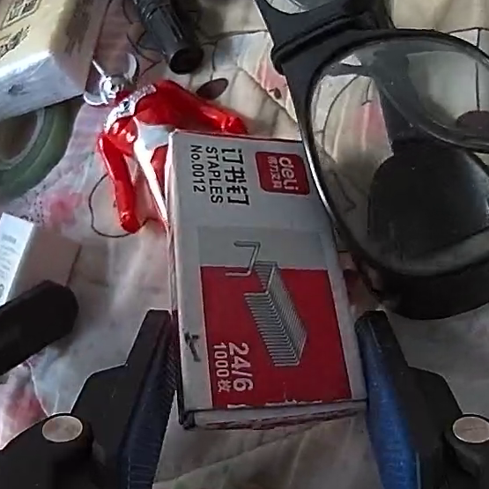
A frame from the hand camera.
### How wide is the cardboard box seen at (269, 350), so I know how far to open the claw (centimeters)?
3.7 centimeters.

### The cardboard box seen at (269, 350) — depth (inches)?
4.3 inches.

